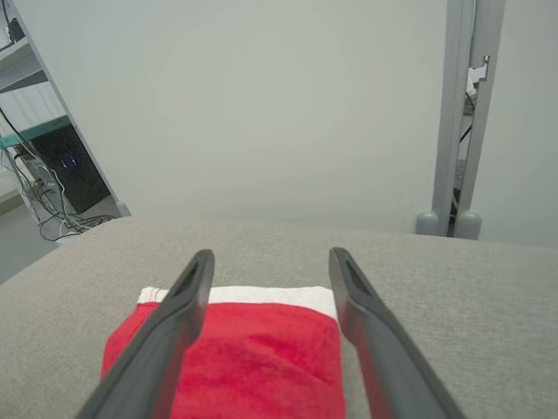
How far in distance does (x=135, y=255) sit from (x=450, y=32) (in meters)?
0.56

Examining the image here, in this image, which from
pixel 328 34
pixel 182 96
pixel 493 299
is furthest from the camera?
pixel 182 96

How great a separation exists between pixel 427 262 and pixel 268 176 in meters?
0.46

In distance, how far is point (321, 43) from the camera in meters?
0.51

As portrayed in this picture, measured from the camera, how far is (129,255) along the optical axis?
1.316ft

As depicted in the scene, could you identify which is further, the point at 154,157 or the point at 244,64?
the point at 154,157

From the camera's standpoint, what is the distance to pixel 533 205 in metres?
0.50

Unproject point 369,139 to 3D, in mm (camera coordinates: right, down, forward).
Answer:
(170, -131, 557)

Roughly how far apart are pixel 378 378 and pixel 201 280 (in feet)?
0.18

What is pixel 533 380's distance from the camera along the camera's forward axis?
6.53 inches

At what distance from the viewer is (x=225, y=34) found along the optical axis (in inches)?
22.59

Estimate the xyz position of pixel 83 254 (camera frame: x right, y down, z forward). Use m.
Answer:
(-0.315, 0.071, 0.442)

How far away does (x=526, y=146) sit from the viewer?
1.533ft

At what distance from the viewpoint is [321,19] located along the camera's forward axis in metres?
0.50

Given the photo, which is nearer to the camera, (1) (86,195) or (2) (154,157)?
(2) (154,157)

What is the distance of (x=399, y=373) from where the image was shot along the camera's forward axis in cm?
6.0

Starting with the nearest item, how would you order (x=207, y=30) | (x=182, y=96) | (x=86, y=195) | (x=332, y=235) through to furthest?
1. (x=332, y=235)
2. (x=207, y=30)
3. (x=182, y=96)
4. (x=86, y=195)

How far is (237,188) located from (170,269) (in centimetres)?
42.7

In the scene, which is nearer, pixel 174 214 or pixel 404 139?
pixel 404 139

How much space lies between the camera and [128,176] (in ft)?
3.06

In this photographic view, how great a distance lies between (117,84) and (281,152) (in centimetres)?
47.8

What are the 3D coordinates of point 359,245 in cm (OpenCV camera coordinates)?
(9.1, 4.2, 32.8)

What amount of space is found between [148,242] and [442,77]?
1.720 ft
